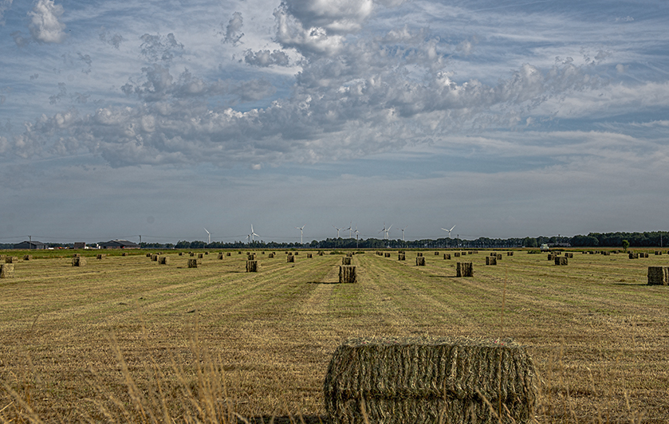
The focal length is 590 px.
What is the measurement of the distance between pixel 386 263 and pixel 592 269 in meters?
24.8

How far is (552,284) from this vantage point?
33.9 meters

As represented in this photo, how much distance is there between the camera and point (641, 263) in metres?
62.9

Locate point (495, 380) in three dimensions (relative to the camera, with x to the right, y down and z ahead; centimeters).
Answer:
(212, 222, 768)

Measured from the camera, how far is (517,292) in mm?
28858

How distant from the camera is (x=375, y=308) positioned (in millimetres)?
22588

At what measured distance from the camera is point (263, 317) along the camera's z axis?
66.7 feet

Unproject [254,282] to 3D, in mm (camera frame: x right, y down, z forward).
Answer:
(-5055, 4492, 37534)

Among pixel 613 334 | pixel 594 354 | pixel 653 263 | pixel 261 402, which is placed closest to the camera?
pixel 261 402

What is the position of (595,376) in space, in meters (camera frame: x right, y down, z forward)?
(4.91, 3.10, 10.95)

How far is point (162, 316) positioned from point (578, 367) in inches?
558

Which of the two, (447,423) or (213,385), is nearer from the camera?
(213,385)

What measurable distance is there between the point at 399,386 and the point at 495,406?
127 cm

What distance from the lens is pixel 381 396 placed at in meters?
7.75

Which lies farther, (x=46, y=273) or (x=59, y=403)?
(x=46, y=273)

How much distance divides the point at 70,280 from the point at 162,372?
107ft

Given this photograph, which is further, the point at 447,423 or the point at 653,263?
the point at 653,263

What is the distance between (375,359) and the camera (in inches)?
314

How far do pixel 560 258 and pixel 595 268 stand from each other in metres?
9.47

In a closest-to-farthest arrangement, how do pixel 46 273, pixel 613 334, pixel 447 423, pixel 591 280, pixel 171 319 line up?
pixel 447 423
pixel 613 334
pixel 171 319
pixel 591 280
pixel 46 273

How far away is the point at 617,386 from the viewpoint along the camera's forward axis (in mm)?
10185

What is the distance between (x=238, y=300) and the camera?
26437 millimetres

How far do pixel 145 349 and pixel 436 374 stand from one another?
881 centimetres
